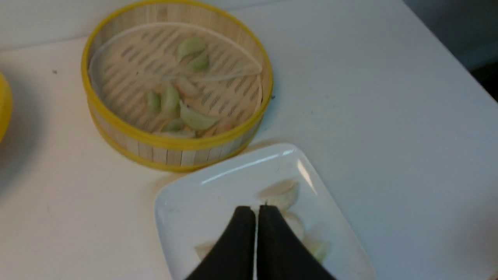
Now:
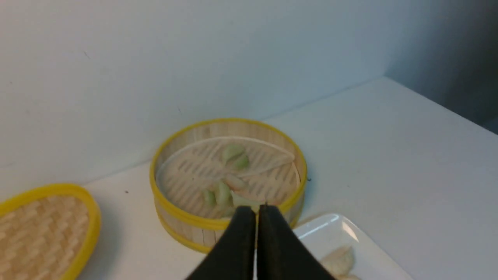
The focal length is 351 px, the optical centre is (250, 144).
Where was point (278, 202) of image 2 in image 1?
[233, 121]
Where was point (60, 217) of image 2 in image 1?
out of view
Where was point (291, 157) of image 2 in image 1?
[258, 68]
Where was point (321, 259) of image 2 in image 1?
[264, 190]
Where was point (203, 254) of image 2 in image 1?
[137, 164]
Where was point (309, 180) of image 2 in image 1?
[272, 98]
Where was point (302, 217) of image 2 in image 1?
[255, 141]
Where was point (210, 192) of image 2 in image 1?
[155, 94]
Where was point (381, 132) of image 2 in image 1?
[363, 54]
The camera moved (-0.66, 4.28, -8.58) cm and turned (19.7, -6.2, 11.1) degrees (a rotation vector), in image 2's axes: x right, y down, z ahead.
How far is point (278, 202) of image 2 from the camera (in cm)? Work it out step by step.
Match in image 1: (233, 121)
Lens distortion: small
With the camera's turn undone = (233, 121) rotated by (-19.7, 6.2, -11.1) degrees = (279, 244)
Shift in y = 244 - 202 = 42 px
Pixels from centre = 244 - 144 = 100 px
Depth = (focal length * move down - pixels from centre * move ahead) / shift = (351 * 4.28 - 100 * (-8.58)) / 42 = (1502.28 - (-858)) / 42 = 2360.28 / 42 = 56.2 cm
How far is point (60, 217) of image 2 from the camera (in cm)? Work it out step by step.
Match in image 1: out of view, so can't triangulate
Estimated depth ≈ 51.7 cm
